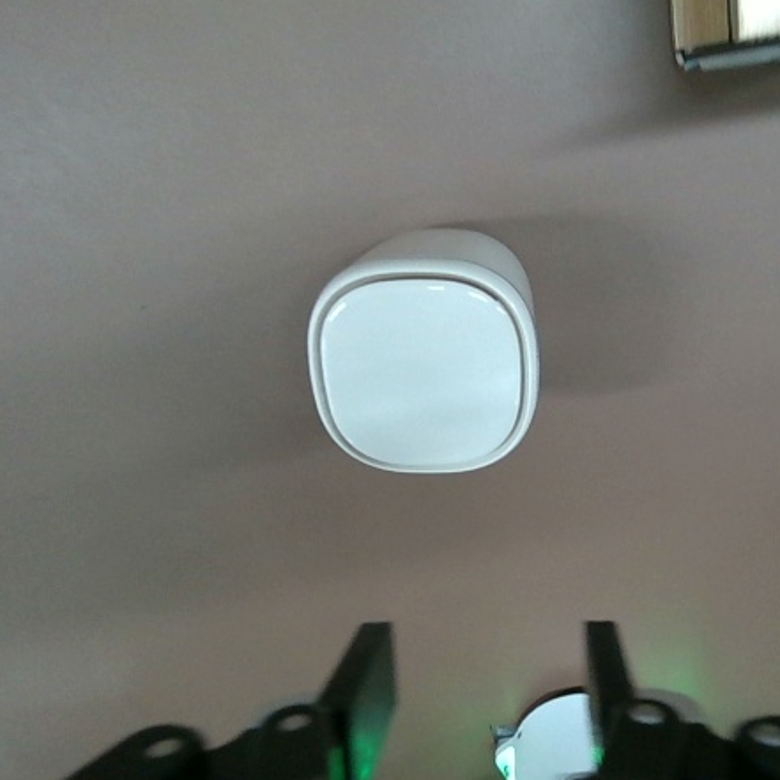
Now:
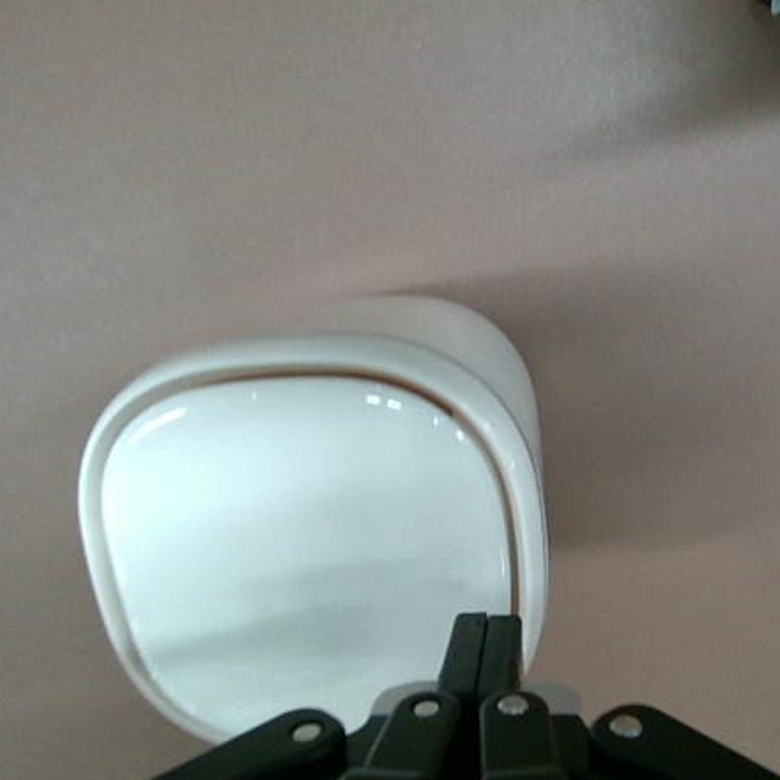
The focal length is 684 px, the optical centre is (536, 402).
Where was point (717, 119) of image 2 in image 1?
[649, 128]
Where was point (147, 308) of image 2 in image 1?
[291, 226]
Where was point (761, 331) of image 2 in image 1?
[671, 259]
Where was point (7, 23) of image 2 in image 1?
[216, 45]
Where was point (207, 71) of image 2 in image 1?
[339, 80]
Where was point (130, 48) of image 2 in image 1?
[291, 63]
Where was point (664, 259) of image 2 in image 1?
[614, 211]
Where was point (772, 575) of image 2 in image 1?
[671, 411]
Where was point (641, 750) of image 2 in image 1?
on the gripper
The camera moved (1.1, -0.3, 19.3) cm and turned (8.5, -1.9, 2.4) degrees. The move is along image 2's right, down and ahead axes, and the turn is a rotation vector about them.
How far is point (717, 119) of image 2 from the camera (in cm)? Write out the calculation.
Same point in image 1: (649, 128)
Lens distortion: small
With the camera's turn undone = (649, 128) rotated by (-8.5, 1.9, -2.4) degrees = (658, 234)
Parallax in y = 234 - 119 = 115 px
Pixels from centre = 234 - 402 = -168 px
Depth = (focal length * move down - pixels from centre * move ahead) / parallax = (684 * (-0.3) - (-168) * 19.3) / 115 = (-205.2 - (-3242.4)) / 115 = 3037.2 / 115 = 26.4 cm
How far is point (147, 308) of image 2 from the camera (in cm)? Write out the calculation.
Same point in image 1: (291, 226)
Lens distortion: small
With the camera's turn undone = (291, 226) rotated by (-8.5, 1.9, -2.4) degrees = (317, 342)
Parallax in x = 317 - 147 = 170 px
Pixels from centre = 317 - 536 = -219 px
Depth = (focal length * move right - pixels from centre * move ahead) / parallax = (684 * 1.1 - (-219) * 19.3) / 170 = (752.4 - (-4226.7)) / 170 = 4979.1 / 170 = 29.3 cm
